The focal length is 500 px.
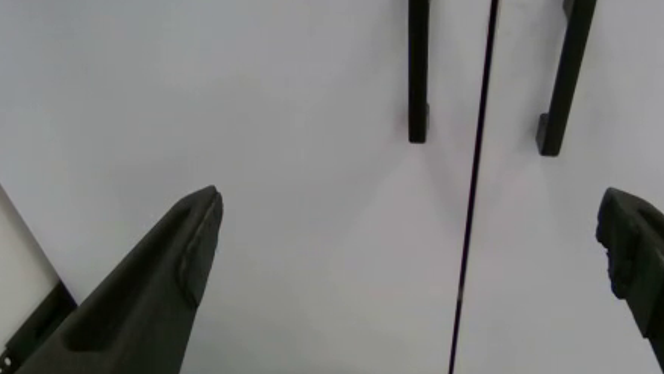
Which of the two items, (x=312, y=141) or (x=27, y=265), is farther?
(x=27, y=265)

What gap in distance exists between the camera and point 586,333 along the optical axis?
15.63 inches

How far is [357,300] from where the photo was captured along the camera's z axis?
0.439 meters

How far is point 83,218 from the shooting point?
448 mm

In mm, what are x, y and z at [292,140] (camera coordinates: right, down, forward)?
(-27, -32, 354)

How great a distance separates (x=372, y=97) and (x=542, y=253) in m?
0.179

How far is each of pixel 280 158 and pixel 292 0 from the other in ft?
0.374

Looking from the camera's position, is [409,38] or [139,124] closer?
[409,38]

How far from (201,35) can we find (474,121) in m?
0.181

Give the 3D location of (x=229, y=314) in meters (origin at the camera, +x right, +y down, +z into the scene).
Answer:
(-0.101, 0.126, 0.491)

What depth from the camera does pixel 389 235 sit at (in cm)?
38.8

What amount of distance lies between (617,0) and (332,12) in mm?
158

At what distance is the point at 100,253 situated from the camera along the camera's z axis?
0.476 meters

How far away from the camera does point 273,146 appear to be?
1.186 ft

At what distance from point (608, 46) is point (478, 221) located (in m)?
0.149

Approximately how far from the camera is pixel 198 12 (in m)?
0.312

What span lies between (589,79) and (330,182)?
187 mm

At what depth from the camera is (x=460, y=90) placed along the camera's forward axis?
0.305 m

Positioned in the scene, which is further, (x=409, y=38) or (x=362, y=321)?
(x=362, y=321)

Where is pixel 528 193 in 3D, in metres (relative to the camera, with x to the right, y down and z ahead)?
(0.140, 0.004, 0.337)

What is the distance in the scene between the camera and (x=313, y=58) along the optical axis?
0.314m
